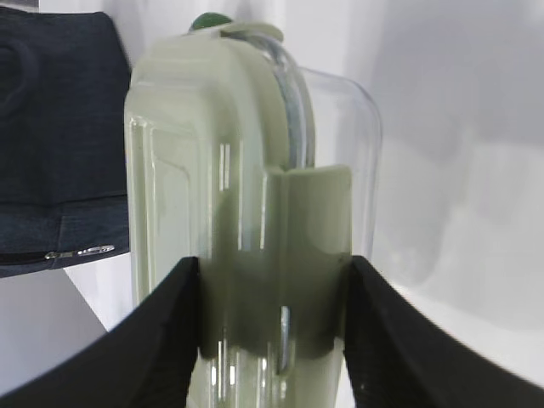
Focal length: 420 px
### From where this photo was taken, how far away is the clip seen at column 293, row 254?
Estimated at 9.5 centimetres.

### How far away does pixel column 407, row 263 sit from the point where this was shot?
Looks like 19.0 centimetres.

### Depth estimate for pixel column 298, row 171, please.
I'd say 9.2 centimetres.

### 20 centimetres — is pixel column 227, row 211 closer than that to the camera? Reply YES or NO.
YES.

### Of pixel column 183, row 354 and pixel column 53, row 247, which sits deeper in the scene?
The farther one is pixel column 53, row 247.

### How far from the camera would you say pixel column 510, row 376 is?
I'd say 6.5 centimetres.

### Is it more than 5 centimetres from the camera to pixel column 224, row 332? Reply YES or NO.
YES.

